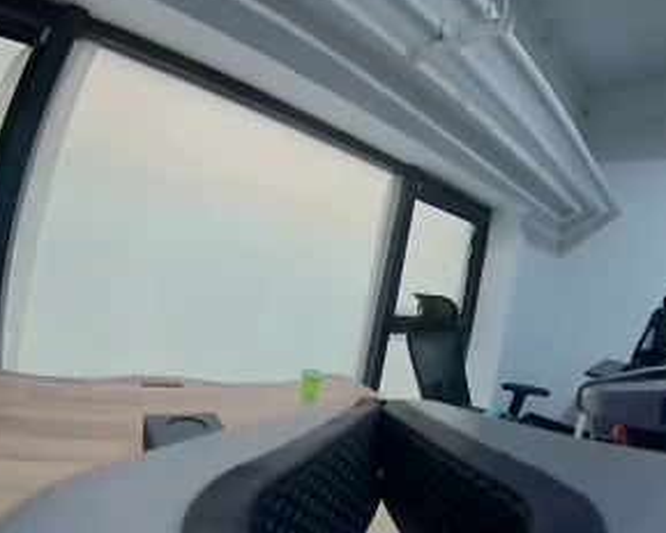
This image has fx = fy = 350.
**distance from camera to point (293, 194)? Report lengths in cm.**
154.3 centimetres.

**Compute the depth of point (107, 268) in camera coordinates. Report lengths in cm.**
113.5 centimetres.

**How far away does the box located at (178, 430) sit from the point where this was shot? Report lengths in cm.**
61.7 centimetres.

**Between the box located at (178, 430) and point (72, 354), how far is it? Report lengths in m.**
0.781 metres.

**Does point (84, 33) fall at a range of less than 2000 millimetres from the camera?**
Yep.

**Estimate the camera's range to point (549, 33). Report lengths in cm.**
207.6 centimetres.

